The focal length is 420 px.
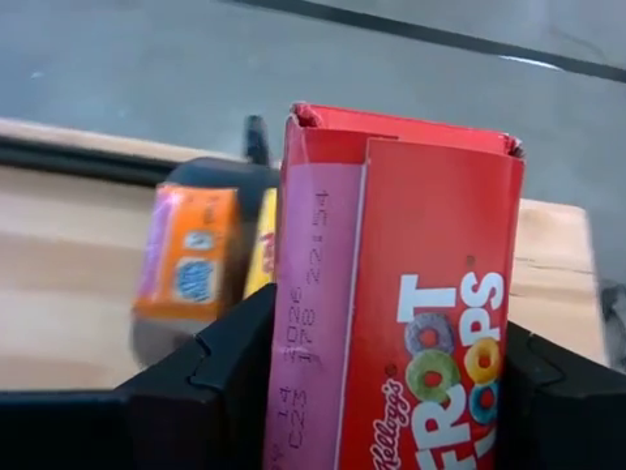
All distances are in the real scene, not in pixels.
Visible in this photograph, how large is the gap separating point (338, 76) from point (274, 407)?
1607mm

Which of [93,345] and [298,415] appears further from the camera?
[93,345]

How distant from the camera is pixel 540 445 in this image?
58 mm

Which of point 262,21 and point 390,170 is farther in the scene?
point 262,21

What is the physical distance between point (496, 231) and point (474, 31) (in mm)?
2067

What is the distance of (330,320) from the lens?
6.1cm

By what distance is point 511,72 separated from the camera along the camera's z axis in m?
1.683

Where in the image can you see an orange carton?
(192, 261)

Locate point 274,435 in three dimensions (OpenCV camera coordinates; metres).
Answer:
(-0.006, 0.031, 0.066)

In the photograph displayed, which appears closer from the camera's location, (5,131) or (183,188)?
(183,188)

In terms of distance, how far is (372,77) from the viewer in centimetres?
157.2

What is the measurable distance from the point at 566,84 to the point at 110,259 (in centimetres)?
192.5

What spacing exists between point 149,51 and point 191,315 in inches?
58.88

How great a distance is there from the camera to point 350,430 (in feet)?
0.202

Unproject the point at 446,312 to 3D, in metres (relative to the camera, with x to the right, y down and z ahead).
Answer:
(0.019, 0.011, 0.061)

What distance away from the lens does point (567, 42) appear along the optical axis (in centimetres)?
191.4

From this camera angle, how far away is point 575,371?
0.061 metres

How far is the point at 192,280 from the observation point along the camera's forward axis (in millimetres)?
211
